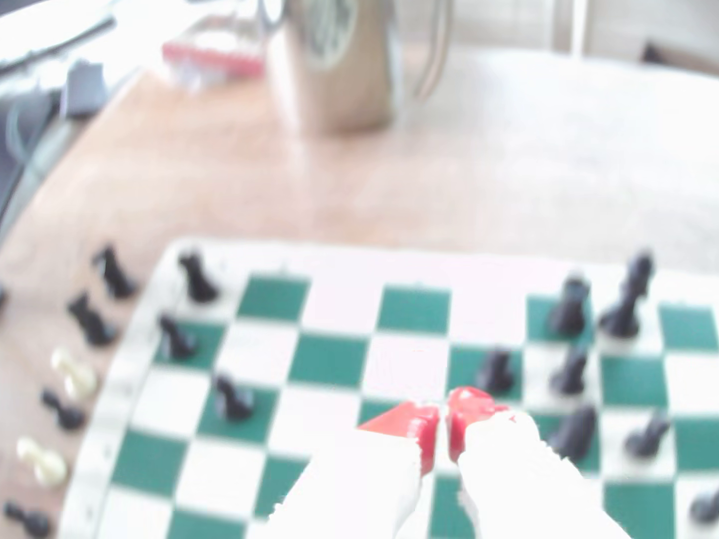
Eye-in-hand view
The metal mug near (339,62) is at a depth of 437 mm.
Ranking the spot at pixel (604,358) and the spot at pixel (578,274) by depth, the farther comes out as the spot at pixel (578,274).
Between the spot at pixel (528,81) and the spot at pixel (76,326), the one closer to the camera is the spot at pixel (76,326).
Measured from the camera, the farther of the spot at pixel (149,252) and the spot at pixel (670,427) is the spot at pixel (149,252).
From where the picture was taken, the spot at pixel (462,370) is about 306 mm away.
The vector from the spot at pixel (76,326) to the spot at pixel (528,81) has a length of 435 mm.
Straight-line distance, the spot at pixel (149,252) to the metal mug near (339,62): 195 mm.
